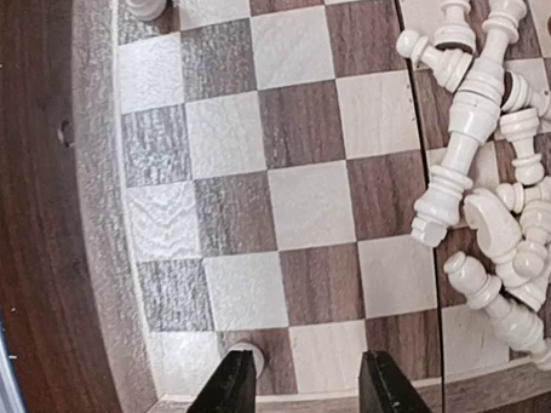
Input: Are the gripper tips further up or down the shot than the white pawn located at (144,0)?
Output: Down
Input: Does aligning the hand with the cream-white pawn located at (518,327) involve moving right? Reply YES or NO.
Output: YES
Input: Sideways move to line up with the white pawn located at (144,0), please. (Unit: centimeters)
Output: Left 6.4 centimeters
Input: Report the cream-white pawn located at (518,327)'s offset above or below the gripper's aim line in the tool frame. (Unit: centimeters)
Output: Down 2.4 centimeters
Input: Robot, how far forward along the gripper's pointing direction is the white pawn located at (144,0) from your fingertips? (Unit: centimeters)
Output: ~9.8 centimeters
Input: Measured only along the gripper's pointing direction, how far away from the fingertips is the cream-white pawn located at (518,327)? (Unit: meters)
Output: ~0.028 meters
